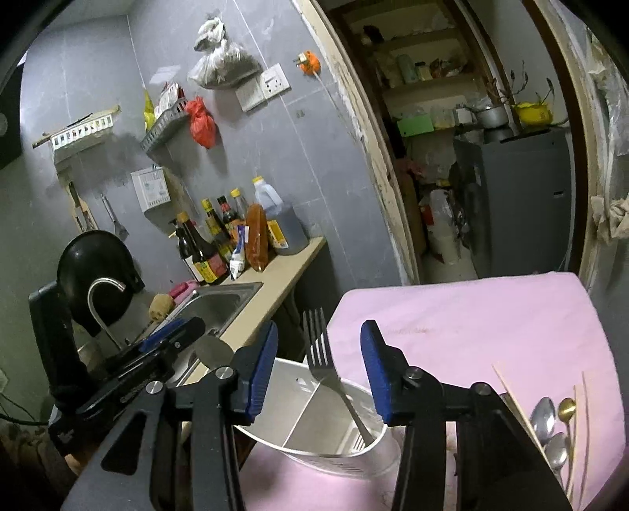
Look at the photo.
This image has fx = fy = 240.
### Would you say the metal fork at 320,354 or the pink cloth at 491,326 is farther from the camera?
The pink cloth

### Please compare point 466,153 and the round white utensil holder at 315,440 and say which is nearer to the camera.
The round white utensil holder at 315,440

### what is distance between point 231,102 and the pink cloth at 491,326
84.8 cm

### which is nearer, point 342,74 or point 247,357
Point 247,357

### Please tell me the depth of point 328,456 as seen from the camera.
11.6 cm

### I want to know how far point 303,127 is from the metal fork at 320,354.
60.4 cm

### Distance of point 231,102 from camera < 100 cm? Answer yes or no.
Yes

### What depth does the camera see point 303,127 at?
58.3 cm

